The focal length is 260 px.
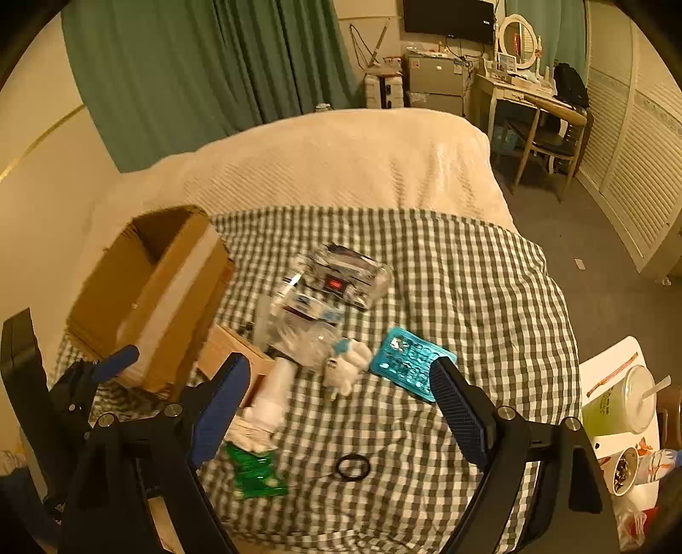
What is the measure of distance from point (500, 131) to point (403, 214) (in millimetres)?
1968

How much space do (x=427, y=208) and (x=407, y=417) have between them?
35.5 centimetres

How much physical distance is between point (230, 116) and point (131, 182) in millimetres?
1403

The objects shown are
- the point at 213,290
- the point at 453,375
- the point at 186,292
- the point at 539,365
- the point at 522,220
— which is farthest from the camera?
the point at 522,220

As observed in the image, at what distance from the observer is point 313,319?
0.32m

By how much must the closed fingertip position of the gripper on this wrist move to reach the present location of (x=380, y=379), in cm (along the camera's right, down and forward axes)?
(4.9, 8.0, 18.5)

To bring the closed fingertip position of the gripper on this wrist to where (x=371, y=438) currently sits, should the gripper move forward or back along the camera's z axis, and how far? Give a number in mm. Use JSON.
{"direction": "forward", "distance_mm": 136}

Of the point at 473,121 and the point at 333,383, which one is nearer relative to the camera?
the point at 333,383

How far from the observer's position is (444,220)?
413 millimetres

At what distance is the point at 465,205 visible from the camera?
0.46 metres

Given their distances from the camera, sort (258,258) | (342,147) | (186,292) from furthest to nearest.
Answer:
1. (342,147)
2. (258,258)
3. (186,292)

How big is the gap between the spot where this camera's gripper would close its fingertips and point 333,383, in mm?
187

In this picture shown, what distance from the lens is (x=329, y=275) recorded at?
0.39 meters

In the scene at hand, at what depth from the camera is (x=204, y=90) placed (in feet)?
4.30

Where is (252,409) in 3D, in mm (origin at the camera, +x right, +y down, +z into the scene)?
(-107, 149, 283)

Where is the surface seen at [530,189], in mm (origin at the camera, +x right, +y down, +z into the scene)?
(1440, -733, 1519)

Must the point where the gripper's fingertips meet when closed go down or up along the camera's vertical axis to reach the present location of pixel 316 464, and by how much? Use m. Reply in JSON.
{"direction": "down", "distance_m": 0.170}

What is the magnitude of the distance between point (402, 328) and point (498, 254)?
20.6 cm

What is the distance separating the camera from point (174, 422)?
6.4 centimetres

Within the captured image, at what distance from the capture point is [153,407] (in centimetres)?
29.7

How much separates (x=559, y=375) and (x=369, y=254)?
0.35 meters

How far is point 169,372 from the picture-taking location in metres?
0.29

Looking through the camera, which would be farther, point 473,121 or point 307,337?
point 473,121

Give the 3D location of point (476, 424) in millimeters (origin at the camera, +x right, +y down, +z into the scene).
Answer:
(45, 45, 70)

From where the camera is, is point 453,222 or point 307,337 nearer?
point 307,337

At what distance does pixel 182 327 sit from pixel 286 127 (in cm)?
59.0

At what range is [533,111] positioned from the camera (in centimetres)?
128.2
